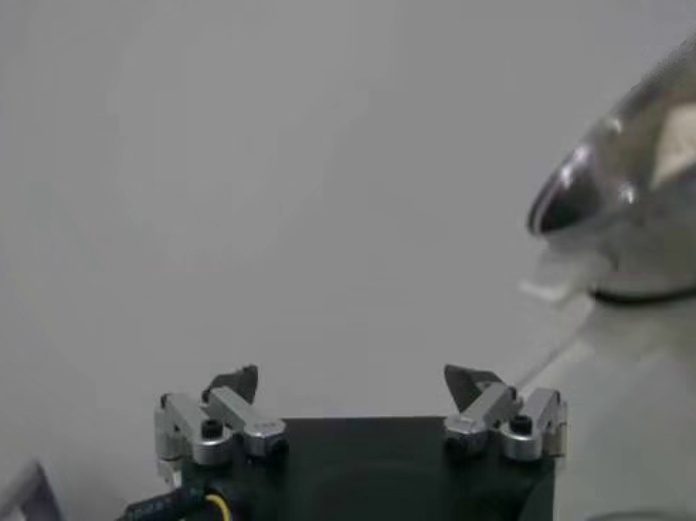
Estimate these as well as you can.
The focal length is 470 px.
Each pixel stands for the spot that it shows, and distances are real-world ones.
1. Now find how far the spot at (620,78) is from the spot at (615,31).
Straight line: 2.3 inches.
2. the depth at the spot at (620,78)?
I'd estimate 24.8 inches.
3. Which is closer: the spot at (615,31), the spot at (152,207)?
The spot at (615,31) is closer to the camera.
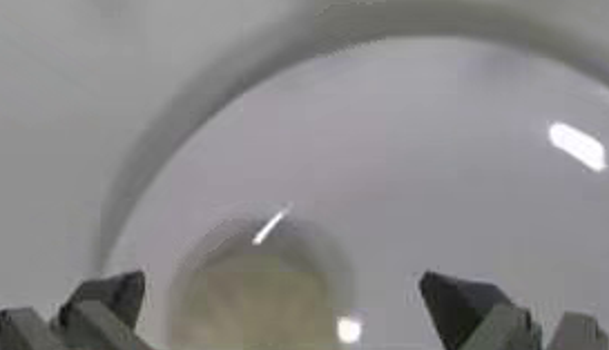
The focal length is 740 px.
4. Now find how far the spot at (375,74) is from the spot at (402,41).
Straight line: 0.8 inches.
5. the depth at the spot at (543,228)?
I'd estimate 14.1 inches.
